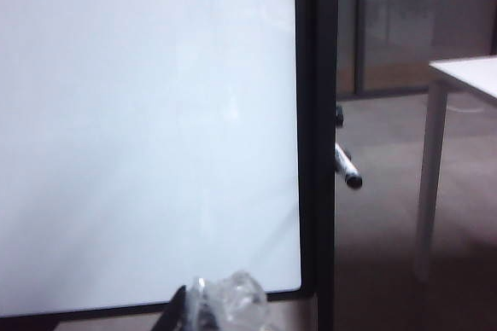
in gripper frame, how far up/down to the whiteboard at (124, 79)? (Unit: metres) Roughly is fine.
down: 0.07 m

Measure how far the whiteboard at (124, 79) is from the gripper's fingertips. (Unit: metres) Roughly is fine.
0.32 m

